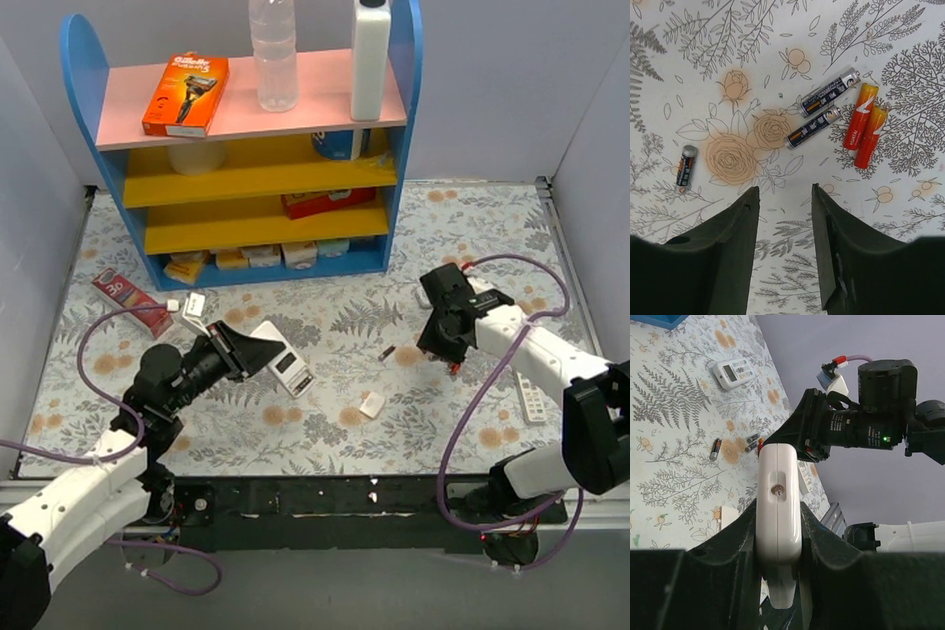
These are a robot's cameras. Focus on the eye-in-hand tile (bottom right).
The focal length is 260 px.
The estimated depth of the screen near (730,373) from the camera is 477 mm.
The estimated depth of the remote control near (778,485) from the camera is 98 mm.
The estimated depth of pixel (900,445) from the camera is 724 mm.
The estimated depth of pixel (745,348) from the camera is 619 mm.
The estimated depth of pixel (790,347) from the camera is 779 mm.
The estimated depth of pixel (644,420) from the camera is 307 mm.
